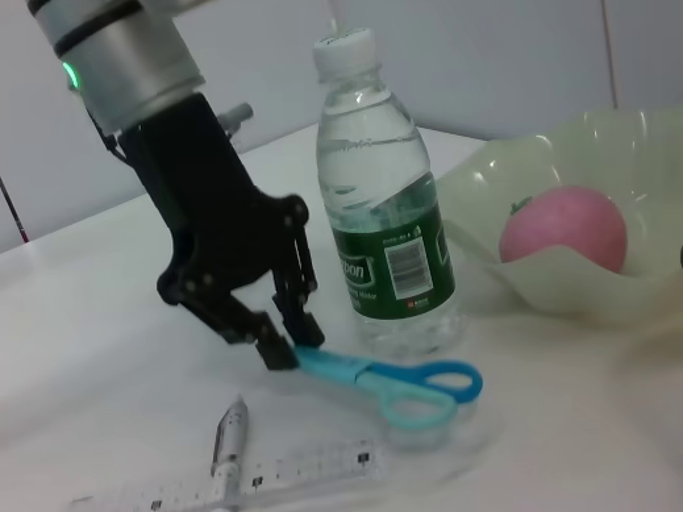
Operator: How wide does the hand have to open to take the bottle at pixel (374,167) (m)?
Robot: Somewhere near 0.058m.
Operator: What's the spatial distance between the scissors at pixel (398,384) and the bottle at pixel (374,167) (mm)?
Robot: About 107mm, straight-line.
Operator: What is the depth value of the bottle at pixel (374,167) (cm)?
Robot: It's roughly 39.5cm from the lens.
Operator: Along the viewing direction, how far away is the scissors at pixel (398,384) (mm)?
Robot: 389mm from the camera.
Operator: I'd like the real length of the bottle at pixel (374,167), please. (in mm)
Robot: Roughly 177mm at its longest.
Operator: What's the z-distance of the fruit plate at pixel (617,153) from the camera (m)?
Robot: 0.528m.
